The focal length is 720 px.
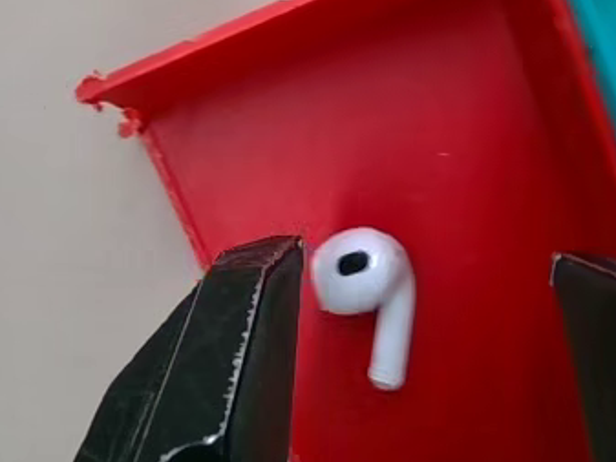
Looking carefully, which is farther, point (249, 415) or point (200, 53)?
point (200, 53)

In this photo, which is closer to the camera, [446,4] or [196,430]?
[196,430]

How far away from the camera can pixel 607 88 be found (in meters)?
0.107

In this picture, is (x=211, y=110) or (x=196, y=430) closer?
(x=196, y=430)

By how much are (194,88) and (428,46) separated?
4.1cm

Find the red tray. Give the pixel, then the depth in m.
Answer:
(488, 77), 0.123 m

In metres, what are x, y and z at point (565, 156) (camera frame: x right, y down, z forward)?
(0.044, -0.013, 0.120)

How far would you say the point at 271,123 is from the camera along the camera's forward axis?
12.9cm

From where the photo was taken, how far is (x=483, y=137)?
124 millimetres

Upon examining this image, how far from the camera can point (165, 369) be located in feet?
0.224

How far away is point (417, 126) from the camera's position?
0.125 m

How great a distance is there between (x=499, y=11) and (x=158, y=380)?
0.287 feet

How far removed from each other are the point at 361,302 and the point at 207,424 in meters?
0.060

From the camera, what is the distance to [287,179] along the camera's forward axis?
129 millimetres

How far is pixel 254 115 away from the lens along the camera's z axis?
0.129 metres

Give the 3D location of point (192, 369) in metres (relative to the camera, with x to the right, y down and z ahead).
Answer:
(-0.010, 0.013, 0.067)

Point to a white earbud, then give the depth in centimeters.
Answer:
[366, 293], 11.9 centimeters

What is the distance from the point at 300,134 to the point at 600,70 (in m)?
0.051

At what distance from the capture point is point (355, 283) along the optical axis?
4.66 inches
